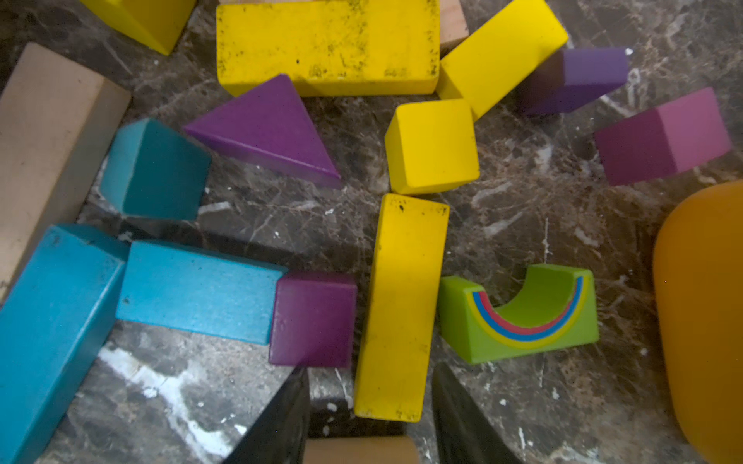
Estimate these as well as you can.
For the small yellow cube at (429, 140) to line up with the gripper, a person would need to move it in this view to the left.
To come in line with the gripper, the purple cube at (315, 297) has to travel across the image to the right.
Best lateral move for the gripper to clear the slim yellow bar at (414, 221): left.
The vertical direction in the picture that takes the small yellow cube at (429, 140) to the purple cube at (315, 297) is down.
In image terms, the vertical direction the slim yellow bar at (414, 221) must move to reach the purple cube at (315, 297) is down.
